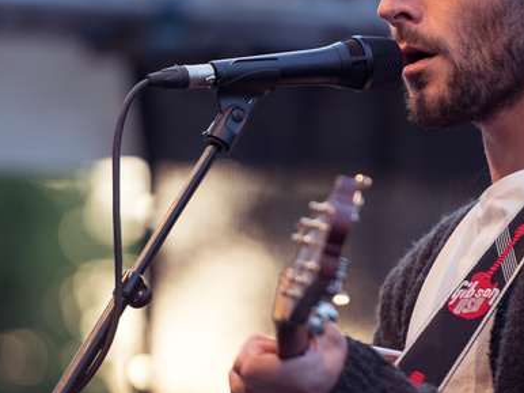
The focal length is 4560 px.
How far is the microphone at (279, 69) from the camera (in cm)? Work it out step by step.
Edge pixels: (149, 73), (403, 65)
Actual span parallel to the image plane ≈ 22.6 cm
Span in pixels = √((403 − 149)² + (73 − 65)²) = 254 px
Depth = focal length × actual span / span in pixels = 4560 × 22.6 / 254 = 405.7 cm
